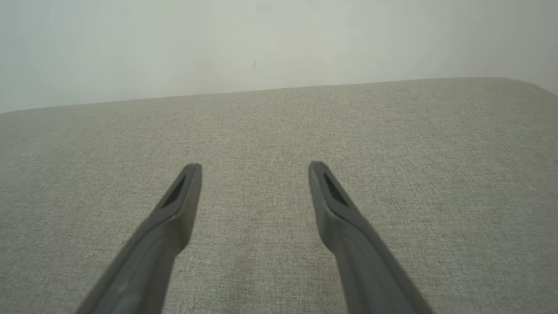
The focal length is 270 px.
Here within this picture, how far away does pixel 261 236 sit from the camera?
0.655 feet

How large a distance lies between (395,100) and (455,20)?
27.7 centimetres

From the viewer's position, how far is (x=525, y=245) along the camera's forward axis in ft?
0.601

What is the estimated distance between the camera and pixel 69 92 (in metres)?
0.642

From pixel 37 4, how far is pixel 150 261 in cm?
75.0

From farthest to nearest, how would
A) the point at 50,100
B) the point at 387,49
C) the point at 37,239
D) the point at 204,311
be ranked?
the point at 50,100 → the point at 387,49 → the point at 37,239 → the point at 204,311

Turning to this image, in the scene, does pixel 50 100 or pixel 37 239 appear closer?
pixel 37 239

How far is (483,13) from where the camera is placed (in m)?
0.475

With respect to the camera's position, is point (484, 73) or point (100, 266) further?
point (484, 73)

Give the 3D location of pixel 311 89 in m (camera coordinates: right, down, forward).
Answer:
(0.047, -0.098, 0.394)

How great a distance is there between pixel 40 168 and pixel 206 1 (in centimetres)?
40.5

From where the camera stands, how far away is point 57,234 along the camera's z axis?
0.680 feet

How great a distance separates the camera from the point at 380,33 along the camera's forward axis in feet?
1.678

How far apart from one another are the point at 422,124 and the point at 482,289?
177 mm

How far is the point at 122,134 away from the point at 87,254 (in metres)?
0.155

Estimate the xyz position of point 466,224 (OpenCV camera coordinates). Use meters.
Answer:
(0.131, 0.047, 0.198)

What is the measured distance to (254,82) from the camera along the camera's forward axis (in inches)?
23.27

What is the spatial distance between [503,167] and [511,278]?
108 millimetres

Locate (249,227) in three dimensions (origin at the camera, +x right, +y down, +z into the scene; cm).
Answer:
(-2.3, 5.3, 20.6)

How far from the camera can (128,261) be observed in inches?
2.62

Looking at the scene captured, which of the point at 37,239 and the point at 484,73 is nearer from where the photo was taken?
the point at 37,239

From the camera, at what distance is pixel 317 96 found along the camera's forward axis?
14.82 inches

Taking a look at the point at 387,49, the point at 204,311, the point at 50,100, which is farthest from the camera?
the point at 50,100
